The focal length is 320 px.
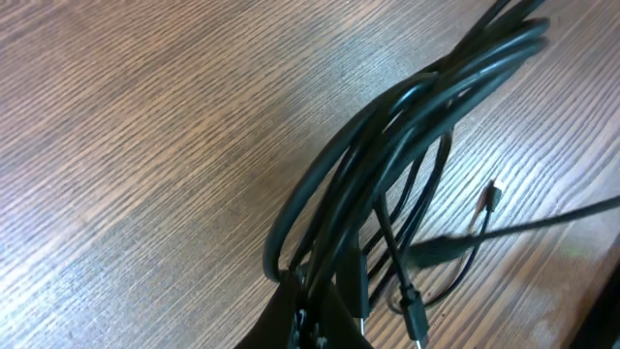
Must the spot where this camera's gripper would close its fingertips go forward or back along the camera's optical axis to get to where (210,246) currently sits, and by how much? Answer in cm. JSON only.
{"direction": "forward", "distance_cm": 9.2}

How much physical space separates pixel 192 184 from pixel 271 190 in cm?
4.8

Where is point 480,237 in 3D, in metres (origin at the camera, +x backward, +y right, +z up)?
(-0.260, 0.142, -0.052)

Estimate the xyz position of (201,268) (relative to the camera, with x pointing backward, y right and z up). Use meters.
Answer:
(-0.185, -0.064, -0.055)

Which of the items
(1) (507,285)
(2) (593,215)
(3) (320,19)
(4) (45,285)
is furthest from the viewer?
(2) (593,215)

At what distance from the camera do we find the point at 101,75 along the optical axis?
16.8 centimetres

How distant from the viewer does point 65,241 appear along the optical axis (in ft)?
0.532

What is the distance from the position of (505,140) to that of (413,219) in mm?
116

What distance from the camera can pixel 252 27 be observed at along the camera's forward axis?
19.6 centimetres

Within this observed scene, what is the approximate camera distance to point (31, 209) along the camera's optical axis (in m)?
0.157

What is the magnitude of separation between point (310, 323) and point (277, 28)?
18.3cm

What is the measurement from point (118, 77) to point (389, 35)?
0.181m

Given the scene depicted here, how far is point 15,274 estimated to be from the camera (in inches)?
6.11

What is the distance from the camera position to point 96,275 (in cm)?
16.7

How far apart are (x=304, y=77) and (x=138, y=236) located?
0.456 ft

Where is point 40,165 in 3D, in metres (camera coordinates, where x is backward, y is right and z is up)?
(-0.159, -0.138, 0.005)

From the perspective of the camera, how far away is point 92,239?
0.546 ft

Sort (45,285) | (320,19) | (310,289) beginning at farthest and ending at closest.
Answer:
(320,19) > (45,285) > (310,289)

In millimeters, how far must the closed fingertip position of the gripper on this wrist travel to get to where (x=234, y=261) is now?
108

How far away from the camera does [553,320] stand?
0.290m

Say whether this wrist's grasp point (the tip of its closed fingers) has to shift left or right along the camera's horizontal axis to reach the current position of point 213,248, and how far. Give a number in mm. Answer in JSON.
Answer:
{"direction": "left", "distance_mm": 57}

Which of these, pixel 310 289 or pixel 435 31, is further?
pixel 435 31

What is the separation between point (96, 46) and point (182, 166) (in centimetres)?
7.8

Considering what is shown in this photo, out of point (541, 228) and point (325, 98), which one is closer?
point (325, 98)

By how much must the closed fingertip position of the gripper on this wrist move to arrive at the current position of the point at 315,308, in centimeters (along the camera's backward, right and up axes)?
(2.2, 0.2, 0.3)

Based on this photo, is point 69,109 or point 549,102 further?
point 549,102

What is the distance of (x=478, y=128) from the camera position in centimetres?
25.9
